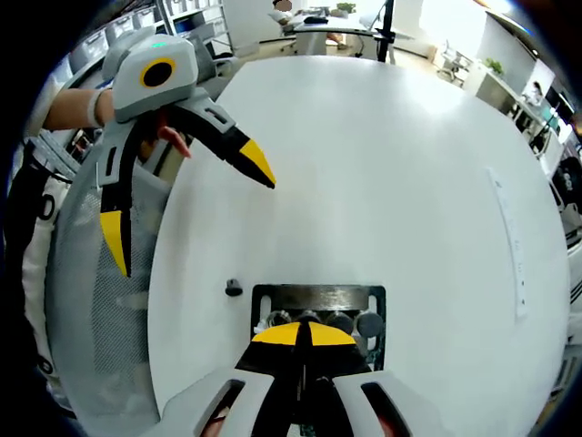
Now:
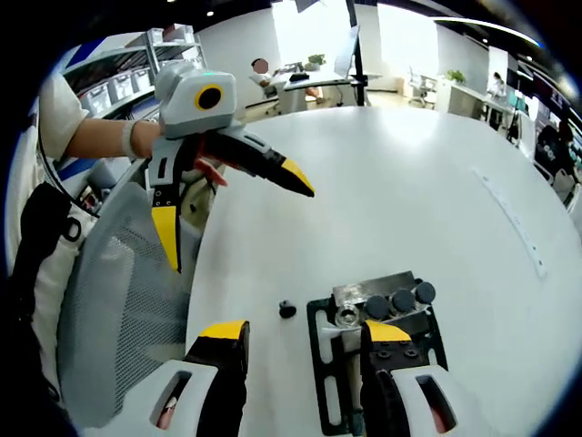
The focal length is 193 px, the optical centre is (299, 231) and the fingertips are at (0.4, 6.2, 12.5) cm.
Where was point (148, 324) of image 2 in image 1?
[119, 277]
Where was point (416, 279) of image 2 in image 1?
[370, 297]
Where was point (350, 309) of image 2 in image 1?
[283, 318]
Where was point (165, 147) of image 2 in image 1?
[115, 132]
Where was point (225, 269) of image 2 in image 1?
[186, 236]
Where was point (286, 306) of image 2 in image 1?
[232, 287]
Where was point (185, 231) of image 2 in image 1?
[153, 187]
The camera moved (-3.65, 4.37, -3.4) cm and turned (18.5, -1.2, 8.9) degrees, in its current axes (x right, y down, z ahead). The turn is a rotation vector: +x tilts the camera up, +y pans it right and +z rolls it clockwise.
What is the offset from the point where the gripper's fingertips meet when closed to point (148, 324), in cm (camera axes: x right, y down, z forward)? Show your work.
Same point in image 1: (119, 277)
Lens distortion: too large to triangulate
Depth ≈ 18.0 cm
Right of the camera ≈ -20.6 cm
Down from the camera ≈ 12.7 cm
Offset = (right, down, depth) − fingertips = (-20.6, 12.7, 18.0) − (0.4, 6.2, 12.5) = (-21.0, 6.5, 5.5) cm
Is that point where the fingertips would close? no
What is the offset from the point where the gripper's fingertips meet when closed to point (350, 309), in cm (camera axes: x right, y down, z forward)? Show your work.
Same point in image 1: (283, 318)
Lens distortion: small
With the camera's turn undone = (283, 318) rotated by (-18.5, 1.2, -8.9) degrees = (306, 411)
Parallax in y = 411 − 309 = 102 px
Pixels from centre = 411 − 231 = 180 px
Depth = (focal length × move down − pixels from centre × move ahead) / parallax = (193 × 4.37 − 180 × (-3.4)) / 102 = (843.41 − (-612)) / 102 = 1455.41 / 102 = 14.3 cm
Right of the camera ≈ 4.1 cm
Down from the camera ≈ 6.3 cm
Offset = (right, down, depth) − fingertips = (4.1, 6.3, 14.3) − (0.4, 6.2, 12.5) = (3.7, 0.1, 1.8) cm
Is that point where the fingertips would close? no
